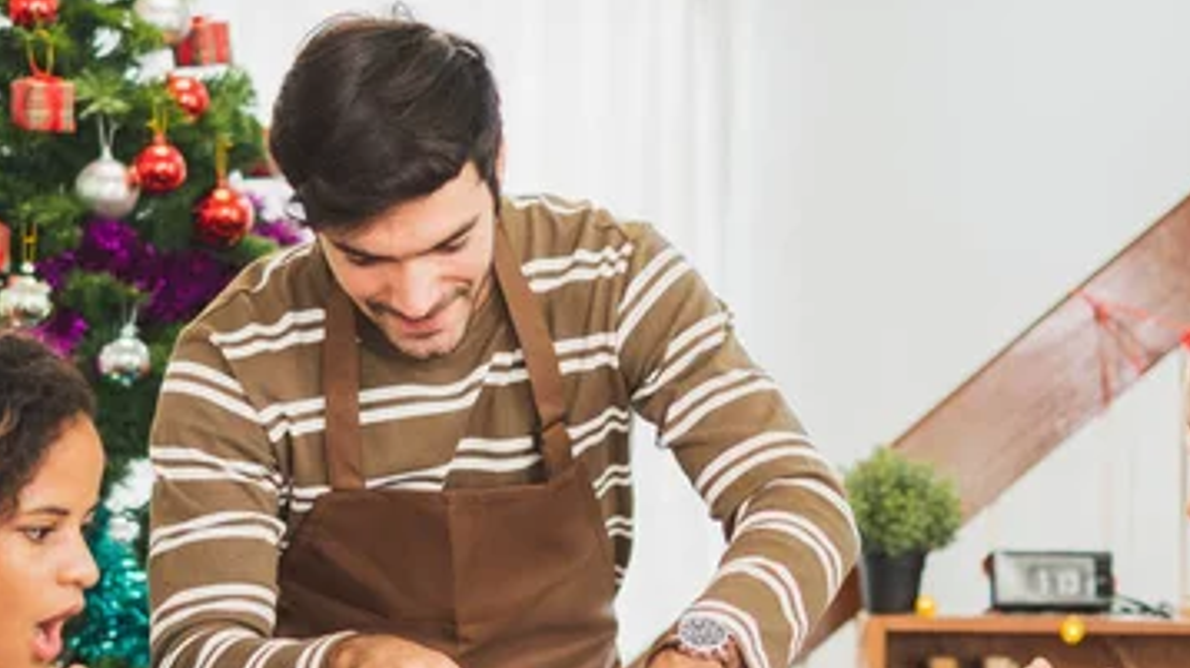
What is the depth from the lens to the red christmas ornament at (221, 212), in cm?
409.4
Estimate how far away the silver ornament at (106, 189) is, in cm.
400.4
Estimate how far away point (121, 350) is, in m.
3.961
